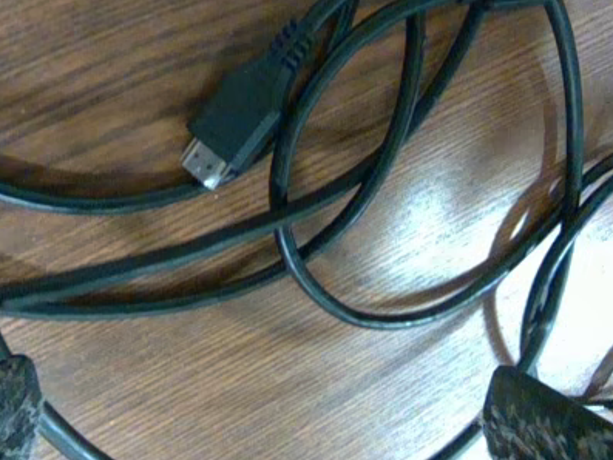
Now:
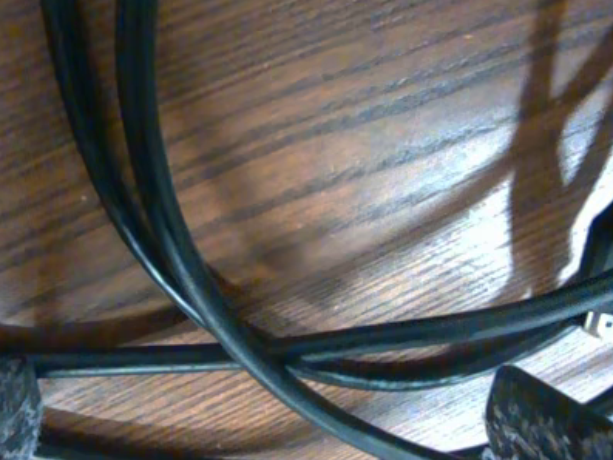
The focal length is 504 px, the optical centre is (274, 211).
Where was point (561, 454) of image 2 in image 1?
on the gripper
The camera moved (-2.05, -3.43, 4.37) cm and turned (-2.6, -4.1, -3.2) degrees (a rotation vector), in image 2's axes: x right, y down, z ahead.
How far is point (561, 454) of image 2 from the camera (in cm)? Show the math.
Same point in image 1: it moves with the camera, so can't triangulate
Depth by eye ≈ 7.5 cm
